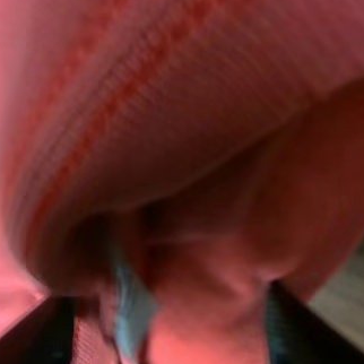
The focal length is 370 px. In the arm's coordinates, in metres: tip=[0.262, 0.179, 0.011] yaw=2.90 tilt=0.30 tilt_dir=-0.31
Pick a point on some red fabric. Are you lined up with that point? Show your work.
Red fabric: at (204, 92)
Where the gripper would land: (181, 281)
Gap right in the picture ≈ 0.006 m
Gap up in the picture ≈ 0.055 m
Picture right, in the arm's axes = (cos(yaw), sin(yaw)) = (cos(2.90), sin(2.90)) = (-0.971, 0.239)
Picture up, in the arm's axes = (-sin(yaw), cos(yaw)) = (-0.239, -0.971)
Move = gap right × picture right + gap up × picture up = 0.006 × (-0.971, 0.239) + 0.055 × (-0.239, -0.971) = (-0.019, -0.052) m
New position = tip + move = (0.262, 0.179) + (-0.019, -0.052) = (0.243, 0.127) m
Length of the move = √((-0.019)² + (-0.052)²) = 0.055 m
Lined up (within 0.02 m)? 0.055 ≥ 0.02, so no
